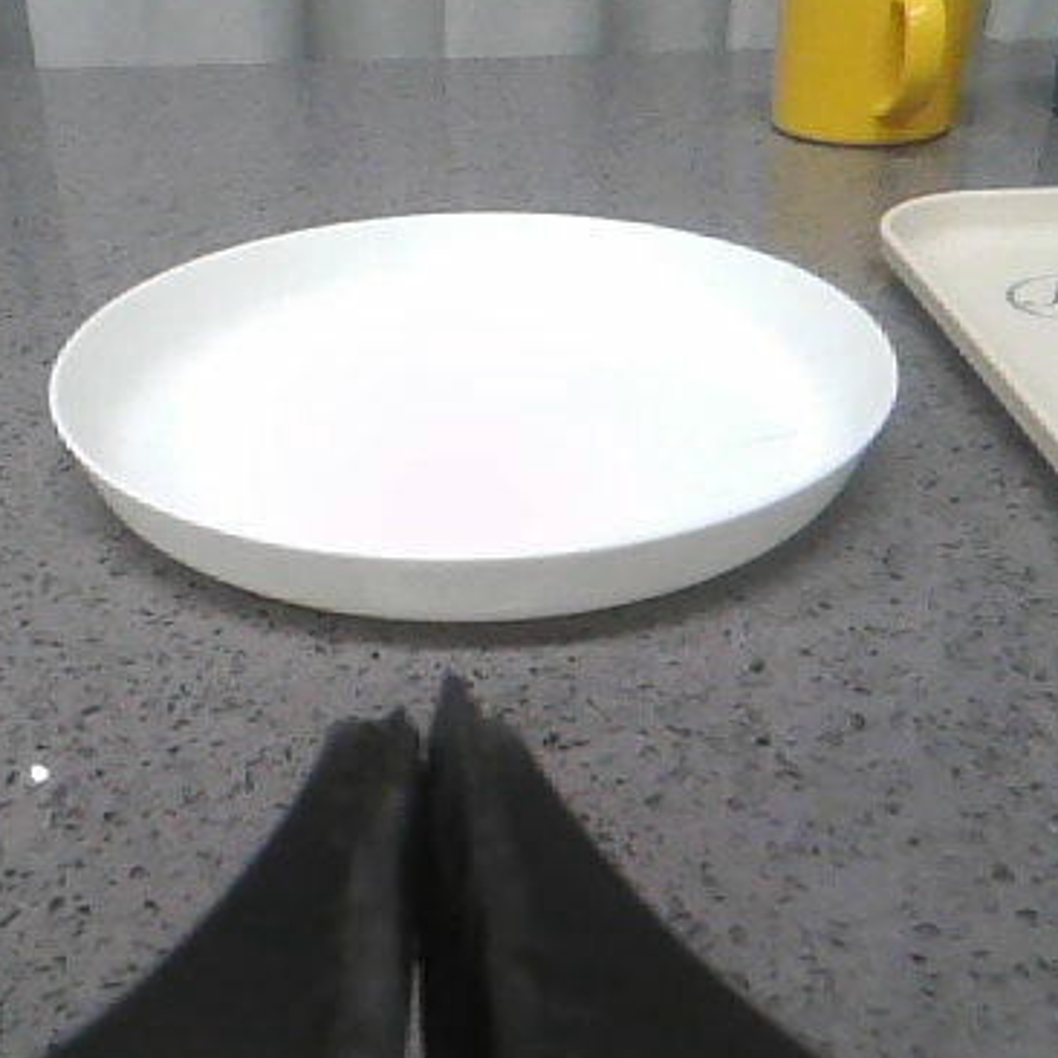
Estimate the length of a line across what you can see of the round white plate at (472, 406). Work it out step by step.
Actual size ≈ 16.9 cm
Edge pixels: (53, 419), (886, 419)
Size in the image = 886 - 53 = 833 px
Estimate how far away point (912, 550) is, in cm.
27.6
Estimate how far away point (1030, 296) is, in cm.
38.6
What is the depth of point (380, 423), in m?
0.334
